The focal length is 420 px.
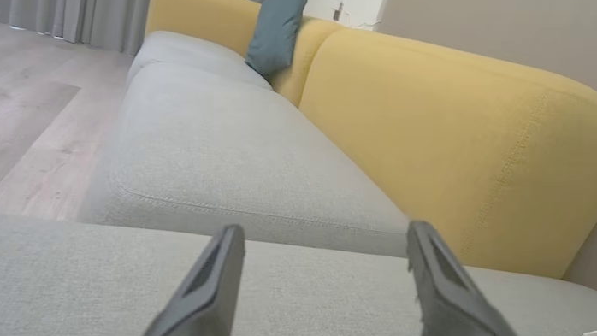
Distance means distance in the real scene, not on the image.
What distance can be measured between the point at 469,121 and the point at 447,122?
5.9 centimetres

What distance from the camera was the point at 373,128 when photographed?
1.098 m

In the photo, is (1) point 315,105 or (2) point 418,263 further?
(1) point 315,105

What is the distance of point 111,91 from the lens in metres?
2.349

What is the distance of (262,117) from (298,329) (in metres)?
0.811

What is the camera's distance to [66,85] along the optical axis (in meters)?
2.195

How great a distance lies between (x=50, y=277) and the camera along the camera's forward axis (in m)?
0.325

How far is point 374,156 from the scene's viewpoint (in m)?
1.052

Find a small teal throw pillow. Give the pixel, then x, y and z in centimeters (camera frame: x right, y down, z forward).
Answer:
(279, 19), at (-8.1, -65.5, 190.6)

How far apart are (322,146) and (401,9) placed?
1.002 metres

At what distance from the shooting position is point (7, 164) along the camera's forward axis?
4.104 ft

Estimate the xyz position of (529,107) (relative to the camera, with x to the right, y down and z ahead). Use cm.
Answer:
(38.8, -10.2, 68.4)

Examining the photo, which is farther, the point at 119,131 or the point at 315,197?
the point at 119,131

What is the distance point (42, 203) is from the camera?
110.4cm

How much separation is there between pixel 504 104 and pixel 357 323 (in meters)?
0.532

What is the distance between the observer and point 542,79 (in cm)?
71.3

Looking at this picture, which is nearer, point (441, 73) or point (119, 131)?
point (119, 131)

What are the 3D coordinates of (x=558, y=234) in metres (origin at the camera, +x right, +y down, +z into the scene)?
(0.497, 0.126, 0.757)
